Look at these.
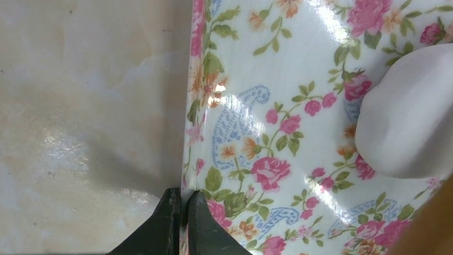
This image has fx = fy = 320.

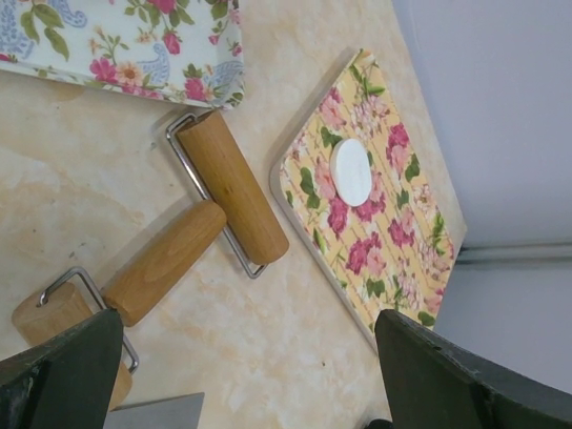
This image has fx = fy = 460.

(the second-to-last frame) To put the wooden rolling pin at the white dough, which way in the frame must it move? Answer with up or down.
up

